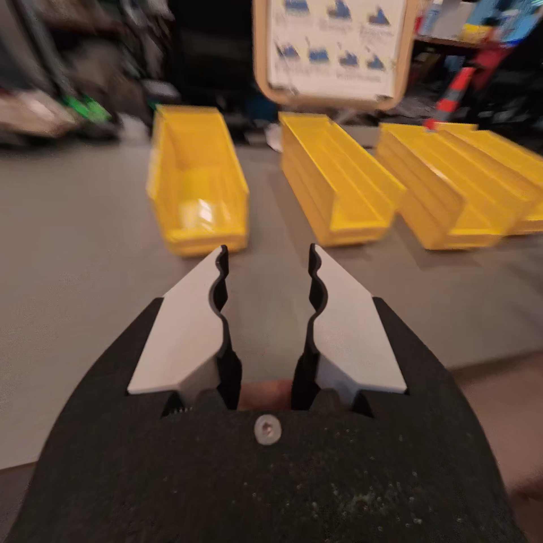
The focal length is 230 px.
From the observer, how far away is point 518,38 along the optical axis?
12.858 feet

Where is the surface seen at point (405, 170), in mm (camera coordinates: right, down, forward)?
(245, -184, 414)

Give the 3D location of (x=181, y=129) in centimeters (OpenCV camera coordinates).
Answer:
(-17.0, -26.7, 43.1)

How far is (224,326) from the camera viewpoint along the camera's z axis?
0.260ft

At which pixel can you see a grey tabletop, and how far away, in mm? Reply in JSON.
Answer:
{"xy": [73, 249], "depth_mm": 310}

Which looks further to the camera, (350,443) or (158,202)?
(158,202)

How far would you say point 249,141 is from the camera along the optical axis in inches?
23.83

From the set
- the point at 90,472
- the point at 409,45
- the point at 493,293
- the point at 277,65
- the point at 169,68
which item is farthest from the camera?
the point at 169,68

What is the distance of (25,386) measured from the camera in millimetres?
204

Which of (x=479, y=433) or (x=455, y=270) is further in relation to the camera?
(x=455, y=270)

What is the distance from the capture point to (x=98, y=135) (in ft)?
1.623

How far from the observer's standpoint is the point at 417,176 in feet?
1.278

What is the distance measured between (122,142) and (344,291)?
2.140ft

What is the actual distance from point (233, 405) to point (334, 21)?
68.0cm

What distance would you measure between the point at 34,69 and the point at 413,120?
12.313 feet

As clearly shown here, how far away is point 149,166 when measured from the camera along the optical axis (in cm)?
47.2

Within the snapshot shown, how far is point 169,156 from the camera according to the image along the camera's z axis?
1.282ft

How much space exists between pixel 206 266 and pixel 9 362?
9.99 inches
